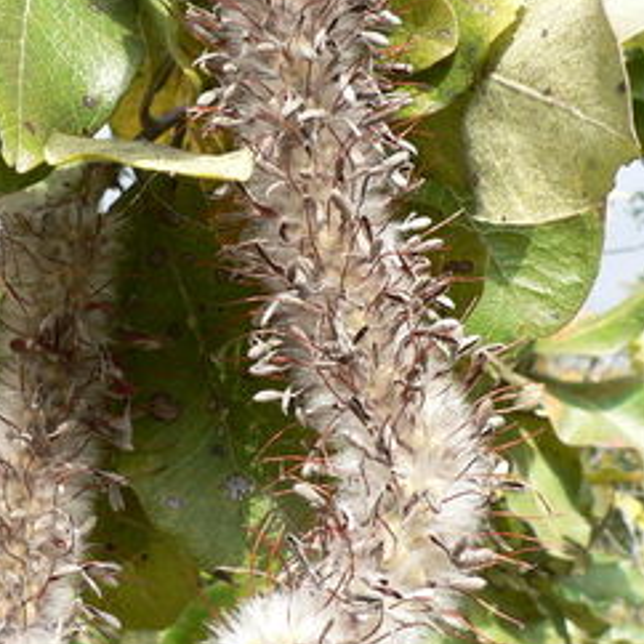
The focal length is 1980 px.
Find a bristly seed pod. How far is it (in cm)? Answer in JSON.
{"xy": [30, 485], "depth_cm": 46.5}
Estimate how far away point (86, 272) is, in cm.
49.3
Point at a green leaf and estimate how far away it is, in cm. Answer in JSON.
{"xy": [190, 379], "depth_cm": 52.0}
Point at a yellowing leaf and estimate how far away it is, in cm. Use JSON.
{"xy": [544, 110], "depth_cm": 48.5}
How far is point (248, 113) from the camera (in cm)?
44.5
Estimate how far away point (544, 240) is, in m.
0.529
